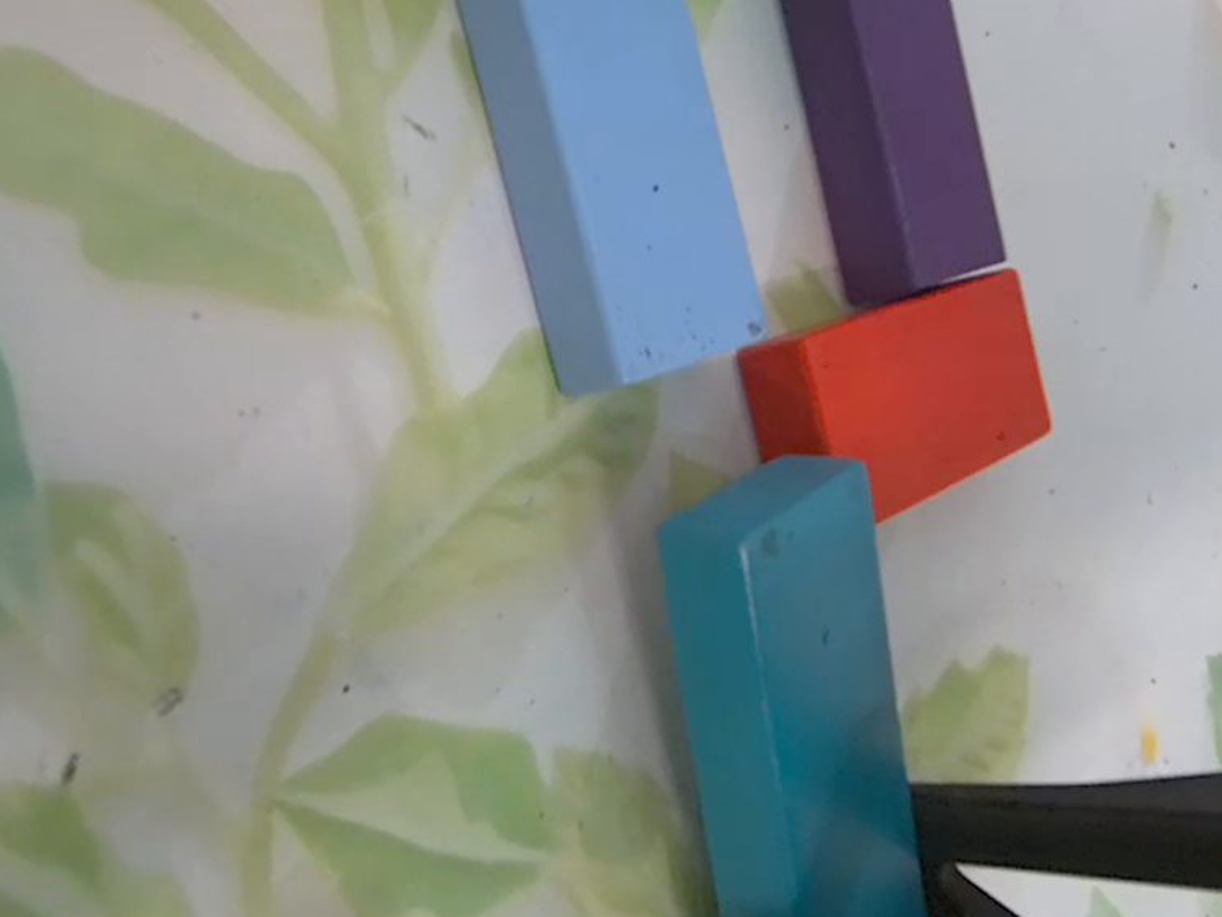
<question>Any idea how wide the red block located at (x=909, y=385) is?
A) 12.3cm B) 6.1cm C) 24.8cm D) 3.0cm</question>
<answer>D)</answer>
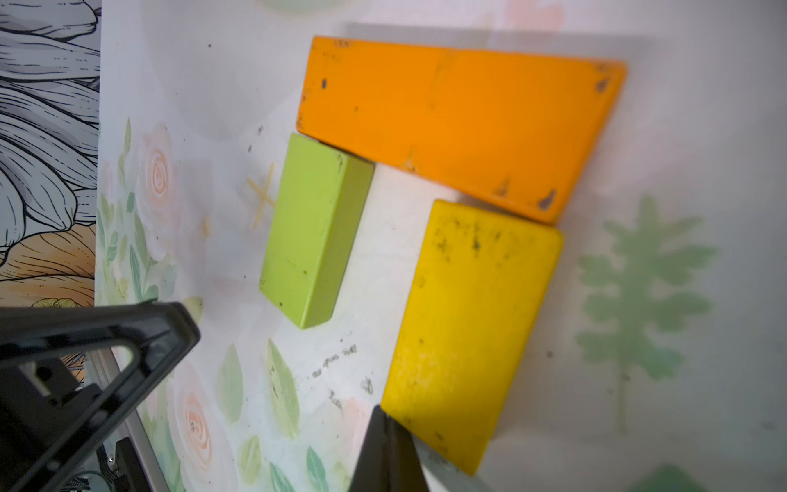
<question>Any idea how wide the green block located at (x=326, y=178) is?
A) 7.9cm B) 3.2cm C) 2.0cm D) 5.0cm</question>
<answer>B)</answer>
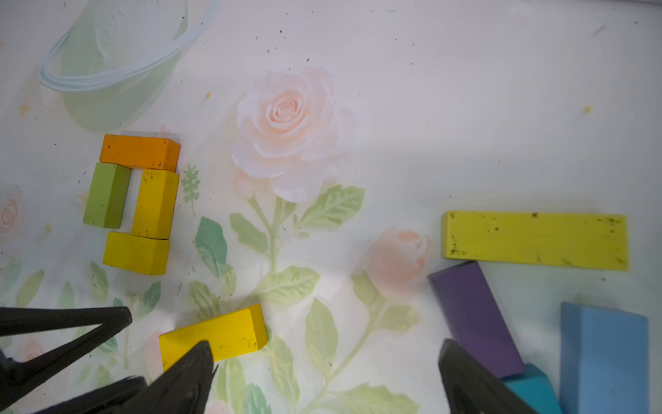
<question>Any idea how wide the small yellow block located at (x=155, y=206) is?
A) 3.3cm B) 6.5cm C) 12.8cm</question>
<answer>A)</answer>
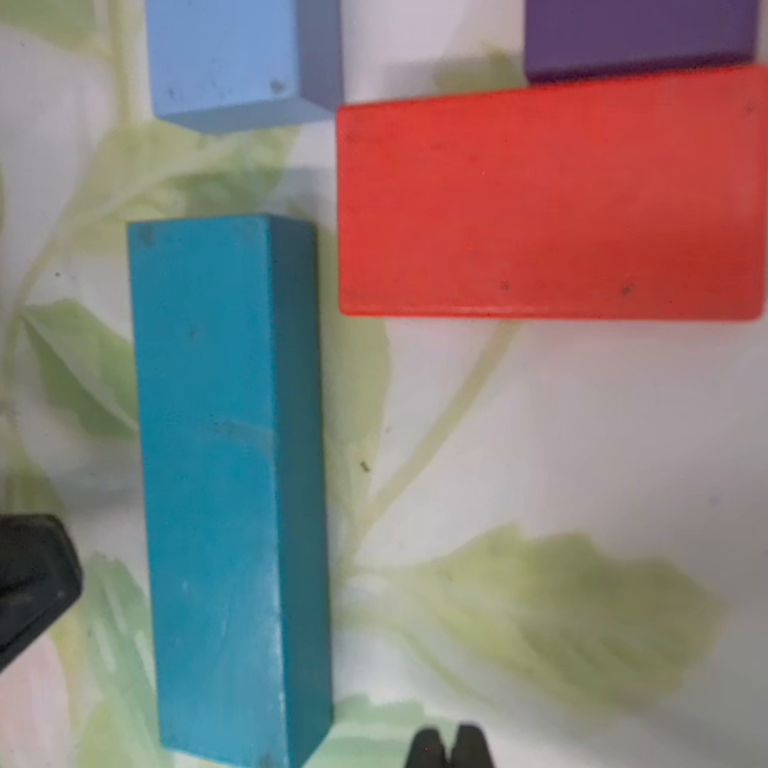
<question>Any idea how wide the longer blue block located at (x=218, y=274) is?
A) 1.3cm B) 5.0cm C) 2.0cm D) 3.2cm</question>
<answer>D)</answer>
